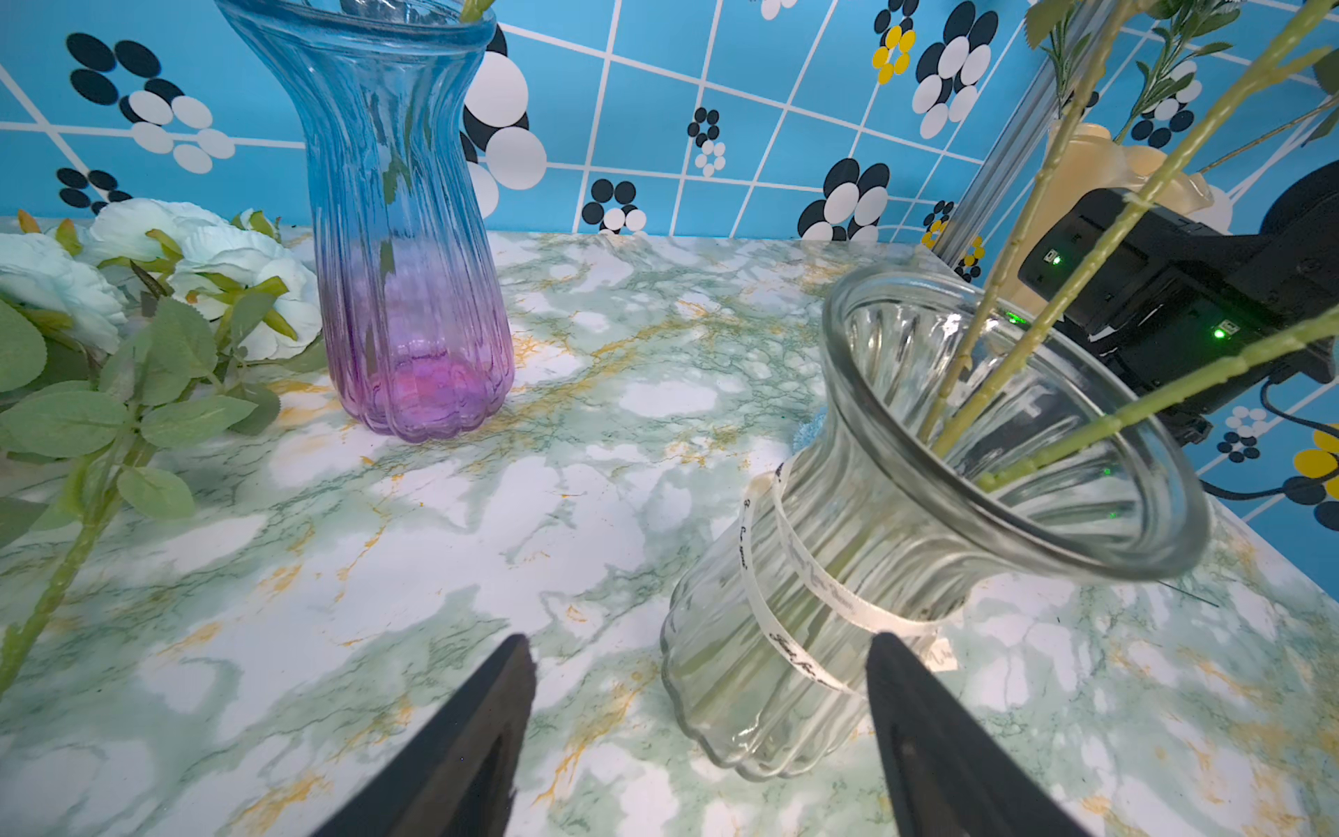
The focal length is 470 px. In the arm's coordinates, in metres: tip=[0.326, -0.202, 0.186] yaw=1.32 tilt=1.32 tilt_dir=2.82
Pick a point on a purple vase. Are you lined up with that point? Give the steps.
Purple vase: pixel (374, 65)
Where the gripper would land if lowered straight down: (591, 817)
Offset right in the picture ≈ -0.132 m
Offset up in the picture ≈ 0.169 m
Picture right, in the arm's axes = (cos(yaw), sin(yaw)) = (cos(1.32), sin(1.32)) = (0.248, 0.969)
Picture up, in the arm's axes = (-sin(yaw), cos(yaw)) = (-0.969, 0.248)
Move = offset right × picture right + offset up × picture up = -0.132 × (0.248, 0.969) + 0.169 × (-0.969, 0.248) = (-0.196, -0.086) m
Target = tip + move = (0.326, -0.202) + (-0.196, -0.086) = (0.130, -0.288) m
Distance to move = √((-0.196)² + (-0.086)²) = 0.214 m
Lined up (within 0.02 m)? 0.214 ≥ 0.02, so no
